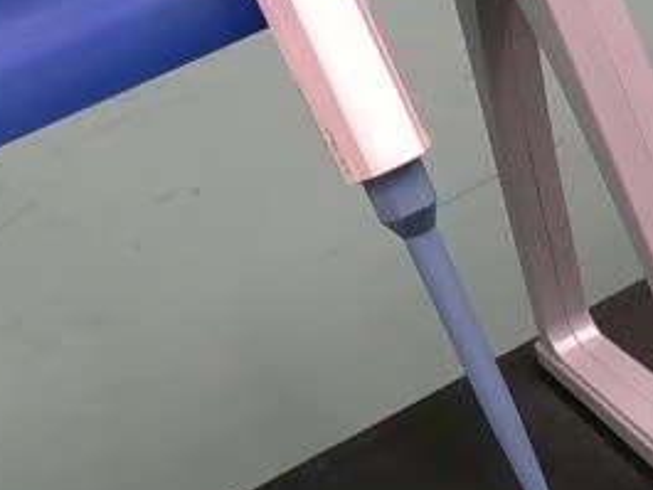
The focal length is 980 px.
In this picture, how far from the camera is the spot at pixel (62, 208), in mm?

600 mm

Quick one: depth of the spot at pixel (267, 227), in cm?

63.8 cm

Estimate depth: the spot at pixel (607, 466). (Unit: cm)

31.0 cm

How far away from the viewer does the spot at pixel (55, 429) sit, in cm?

64.0 cm

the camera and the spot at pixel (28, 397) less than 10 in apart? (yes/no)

No

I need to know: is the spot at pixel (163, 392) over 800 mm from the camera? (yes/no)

No

